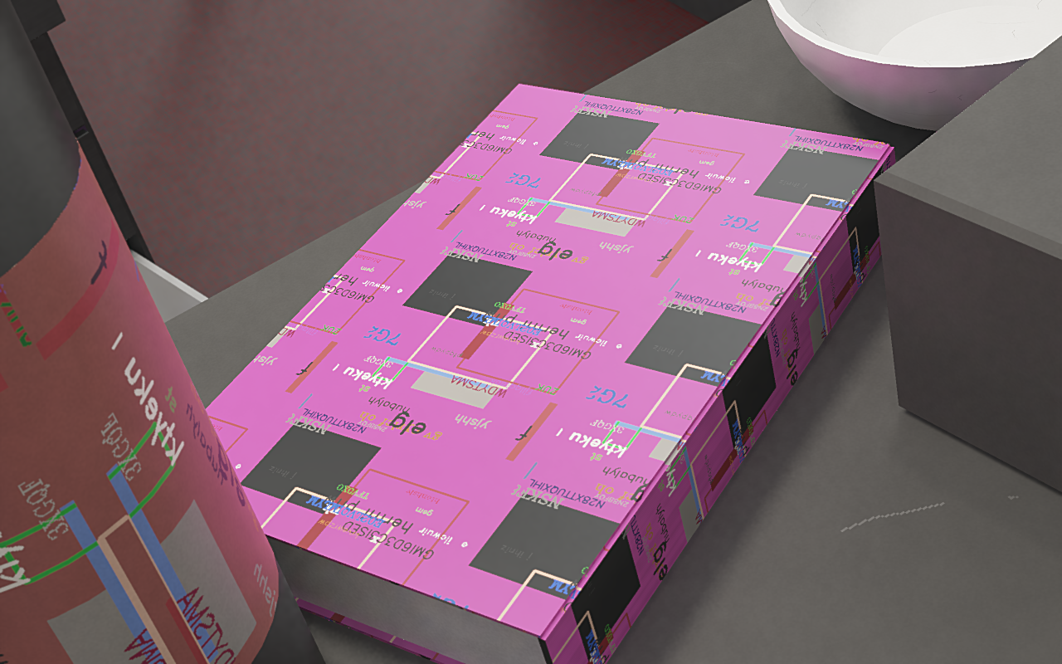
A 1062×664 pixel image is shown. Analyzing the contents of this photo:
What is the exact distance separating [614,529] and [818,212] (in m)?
0.115

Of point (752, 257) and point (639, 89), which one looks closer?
point (752, 257)

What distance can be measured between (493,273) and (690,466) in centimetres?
8.8

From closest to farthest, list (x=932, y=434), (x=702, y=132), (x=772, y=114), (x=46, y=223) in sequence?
(x=46, y=223) < (x=932, y=434) < (x=702, y=132) < (x=772, y=114)

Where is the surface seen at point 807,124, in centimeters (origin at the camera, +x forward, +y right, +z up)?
(51.5, 8.5, 6.4)

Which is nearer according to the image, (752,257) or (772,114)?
(752,257)

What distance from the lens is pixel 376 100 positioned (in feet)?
7.260

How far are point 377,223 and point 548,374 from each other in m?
0.133

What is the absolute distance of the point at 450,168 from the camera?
1.609ft

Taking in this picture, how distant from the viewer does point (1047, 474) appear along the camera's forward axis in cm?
38.3

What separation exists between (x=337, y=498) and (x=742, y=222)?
5.10 inches

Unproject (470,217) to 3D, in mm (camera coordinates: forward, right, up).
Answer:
(470, -17, 32)

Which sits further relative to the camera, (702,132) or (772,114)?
(772,114)

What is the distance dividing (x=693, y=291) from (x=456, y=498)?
0.084 m

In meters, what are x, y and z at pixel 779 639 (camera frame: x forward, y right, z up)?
(0.371, 0.055, -0.068)

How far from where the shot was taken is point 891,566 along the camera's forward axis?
0.379 metres

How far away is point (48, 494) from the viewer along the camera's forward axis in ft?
0.963

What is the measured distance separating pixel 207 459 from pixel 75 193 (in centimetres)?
6.6

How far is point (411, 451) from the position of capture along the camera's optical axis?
402 millimetres

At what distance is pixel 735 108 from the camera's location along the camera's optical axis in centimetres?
53.0

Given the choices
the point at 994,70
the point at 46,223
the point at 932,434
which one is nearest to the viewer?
the point at 46,223

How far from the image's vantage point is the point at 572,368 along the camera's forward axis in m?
0.412

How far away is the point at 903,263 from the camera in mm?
379
